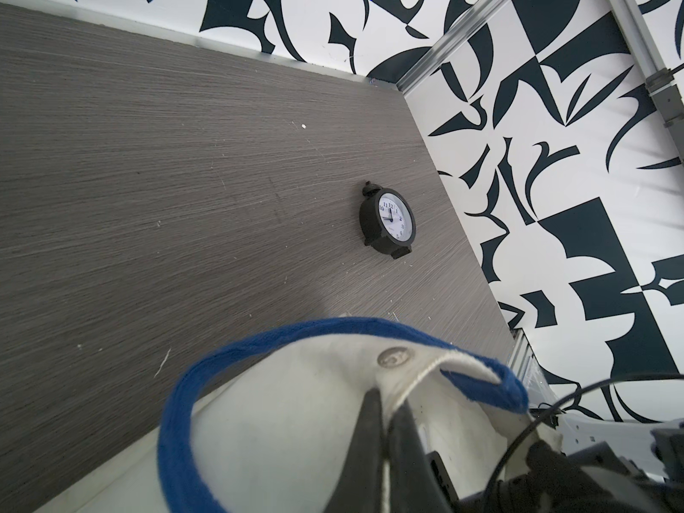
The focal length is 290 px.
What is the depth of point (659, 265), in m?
0.600
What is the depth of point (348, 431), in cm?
12.8
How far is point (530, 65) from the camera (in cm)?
64.6
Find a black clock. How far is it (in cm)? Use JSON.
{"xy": [387, 221], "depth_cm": 47.7}
